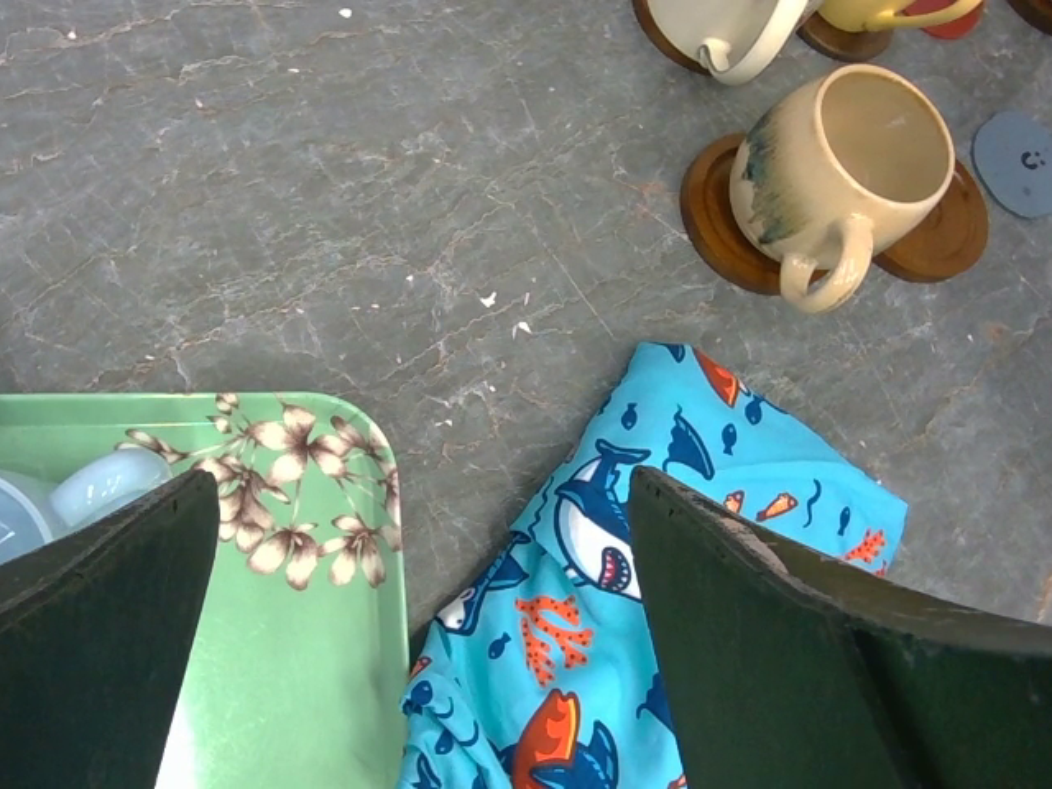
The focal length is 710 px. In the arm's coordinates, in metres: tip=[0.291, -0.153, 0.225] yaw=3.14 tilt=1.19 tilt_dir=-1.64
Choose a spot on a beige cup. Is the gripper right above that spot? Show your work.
Beige cup: pixel (880, 165)
Spot straight below the gripper: (345, 563)
Offset right in the picture ≈ 0.287 m
Offset up in the picture ≈ 0.214 m
Picture right, in the arm's axes = (cos(yaw), sin(yaw)) = (cos(3.14), sin(3.14)) = (-1.000, 0.002)
Picture up, in the arm's axes = (-sin(yaw), cos(yaw)) = (-0.002, -1.000)
Move = offset right · picture right + offset up · picture up = 0.287 · (-1.000, 0.002) + 0.214 · (-0.002, -1.000) = (-0.287, -0.213) m
Goal = tip + move = (0.291, -0.153) + (-0.287, -0.213) = (0.004, -0.366) m
Distance to move = √((-0.287)² + (-0.213)²) = 0.357 m
Lined up (within 0.02 m)? 0.357 ≥ 0.02, so no
